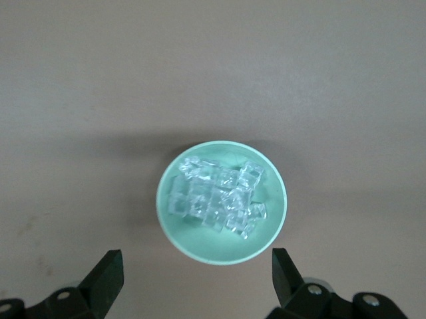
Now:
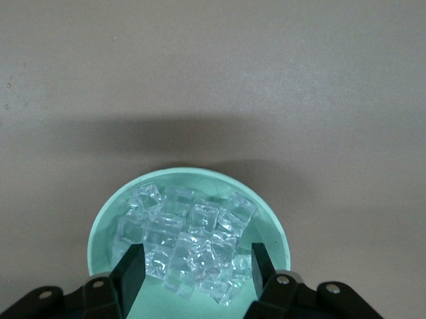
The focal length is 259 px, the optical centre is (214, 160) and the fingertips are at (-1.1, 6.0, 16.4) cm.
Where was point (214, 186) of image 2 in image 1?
[235, 158]
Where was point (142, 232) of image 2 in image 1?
[188, 187]
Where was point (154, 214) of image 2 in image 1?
[196, 175]
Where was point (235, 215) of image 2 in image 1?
[250, 175]
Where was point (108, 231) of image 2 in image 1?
[168, 187]
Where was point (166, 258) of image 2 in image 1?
[205, 204]
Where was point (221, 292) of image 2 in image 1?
[241, 227]
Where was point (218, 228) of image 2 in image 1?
[239, 185]
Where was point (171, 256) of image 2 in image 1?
[208, 202]
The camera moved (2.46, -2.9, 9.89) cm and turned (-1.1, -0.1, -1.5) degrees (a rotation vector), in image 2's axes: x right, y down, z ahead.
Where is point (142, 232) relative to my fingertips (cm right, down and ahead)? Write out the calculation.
In image 1: (188, 187)
Lens distortion: small
Without the rotation = (188, 187) rotated by (1.1, 0.1, 1.5) degrees = (188, 181)
Parallax in y = 181 - 232 = -51 px
Pixels from centre = 181 - 160 = 21 px
Depth = (focal length · move down - pixels from centre · move ahead) / parallax = (259 · (-2.9) - 21 · 9.89) / (-51) = (-751.1 - 207.69) / (-51) = -958.79 / (-51) = 18.8 cm
Right of the camera = (x - centre x) · depth / focal length = (142 - 214) · 18.8 / 259 = -5.2 cm
Down from the camera = (y - centre y) · depth / focal length = (232 - 160) · 18.8 / 259 = 5.2 cm
Offset = (right, down, depth) - fingertips = (-5.2, 5.2, 18.8) - (-1.1, 6.0, 16.4) = (-4.1, -0.8, 2.4) cm
Between the fingers? no
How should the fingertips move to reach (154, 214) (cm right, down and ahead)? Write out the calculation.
In image 1: (196, 175)
Lens distortion: small
Without the rotation = (196, 175) rotated by (1.1, 0.1, 1.5) degrees = (196, 170)
Parallax in y = 170 - 214 = -44 px
Pixels from centre = 170 - 160 = 10 px
Depth = (focal length · move down - pixels from centre · move ahead) / parallax = (259 · (-2.9) - 10 · 9.89) / (-44) = (-751.1 - 98.9) / (-44) = -850 / (-44) = 19.3 cm
Right of the camera = (x - centre x) · depth / focal length = (154 - 214) · 19.3 / 259 = -4.5 cm
Down from the camera = (y - centre y) · depth / focal length = (214 - 160) · 19.3 / 259 = 4.0 cm
Offset = (right, down, depth) - fingertips = (-4.5, 4.0, 19.3) - (-1.1, 6.0, 16.4) = (-3.4, -2.0, 2.9) cm
Between the fingers? no
